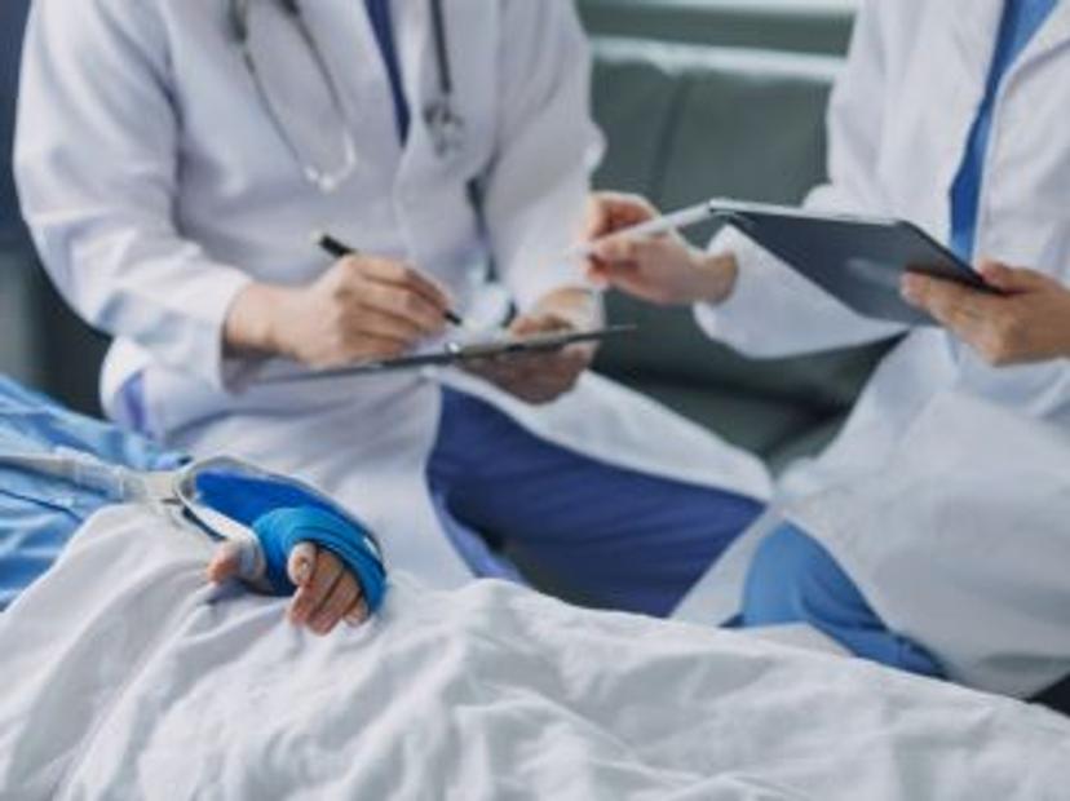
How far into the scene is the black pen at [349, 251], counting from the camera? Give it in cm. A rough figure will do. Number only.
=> 183
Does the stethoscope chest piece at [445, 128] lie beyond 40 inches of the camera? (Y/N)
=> Y.
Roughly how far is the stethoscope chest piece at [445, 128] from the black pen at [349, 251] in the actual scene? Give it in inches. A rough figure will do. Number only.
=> 7
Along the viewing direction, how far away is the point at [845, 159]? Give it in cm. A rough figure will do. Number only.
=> 196
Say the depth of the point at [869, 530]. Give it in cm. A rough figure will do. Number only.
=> 179
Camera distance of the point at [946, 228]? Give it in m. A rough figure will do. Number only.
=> 1.84
